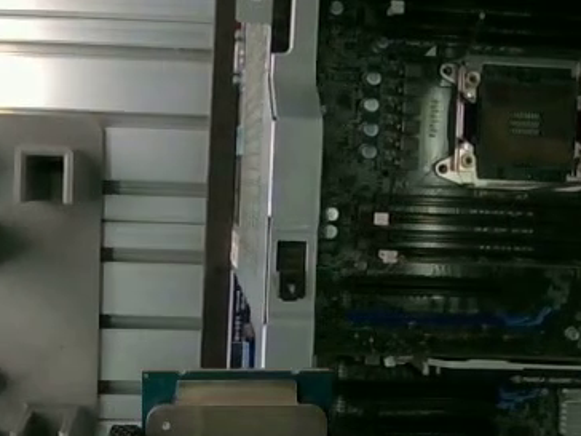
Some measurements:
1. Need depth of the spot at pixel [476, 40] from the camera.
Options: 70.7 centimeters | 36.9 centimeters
36.9 centimeters
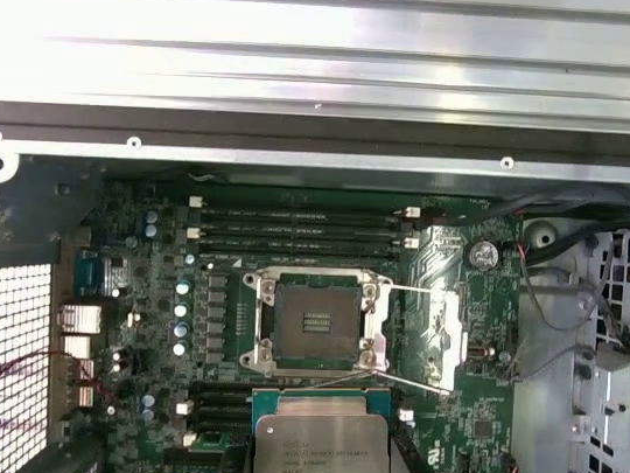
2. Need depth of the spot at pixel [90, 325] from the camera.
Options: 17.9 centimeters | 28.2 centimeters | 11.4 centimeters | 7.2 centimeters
28.2 centimeters
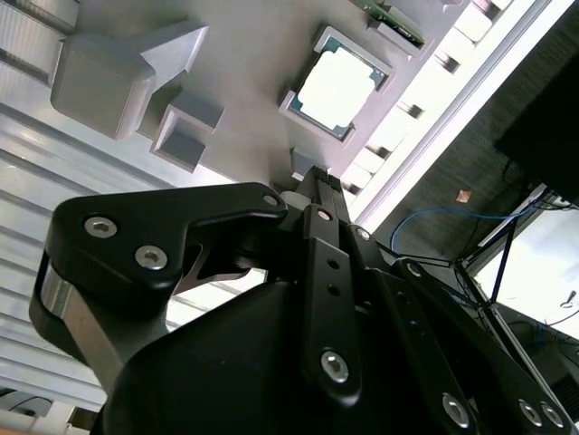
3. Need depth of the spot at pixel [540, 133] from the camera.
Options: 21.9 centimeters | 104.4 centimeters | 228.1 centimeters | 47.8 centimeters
104.4 centimeters
